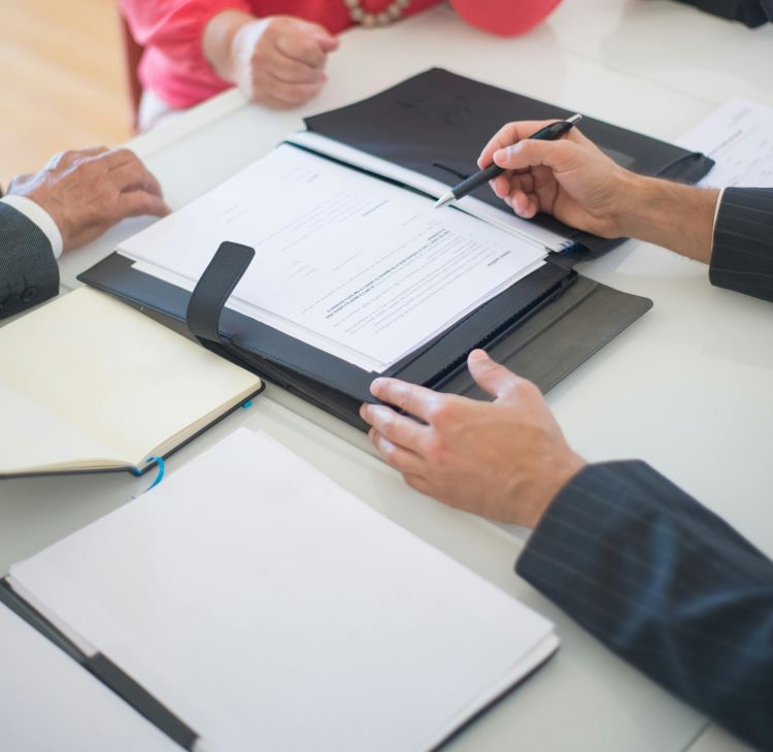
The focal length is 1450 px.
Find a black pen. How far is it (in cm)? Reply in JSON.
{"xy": [499, 170], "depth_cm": 101.9}
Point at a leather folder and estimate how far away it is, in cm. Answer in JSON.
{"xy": [501, 327], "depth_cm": 93.4}
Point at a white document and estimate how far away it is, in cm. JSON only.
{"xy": [338, 256], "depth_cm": 98.5}
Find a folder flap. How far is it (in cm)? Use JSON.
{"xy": [469, 121], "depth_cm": 111.4}
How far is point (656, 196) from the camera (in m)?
1.008
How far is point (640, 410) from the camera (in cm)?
90.9
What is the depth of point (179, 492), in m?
0.860
